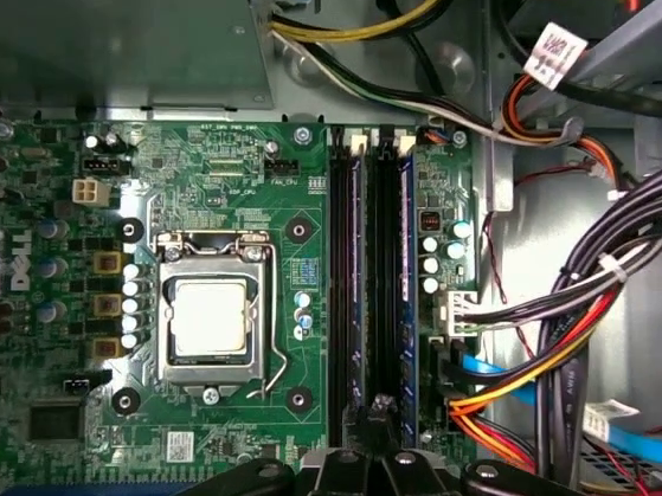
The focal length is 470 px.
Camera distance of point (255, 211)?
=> 0.21 m or so.
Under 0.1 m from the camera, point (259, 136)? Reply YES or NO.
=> NO
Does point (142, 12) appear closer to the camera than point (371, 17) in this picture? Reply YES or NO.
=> YES
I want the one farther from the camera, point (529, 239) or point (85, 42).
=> It's point (529, 239).
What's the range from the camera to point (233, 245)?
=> It's about 0.21 m away.
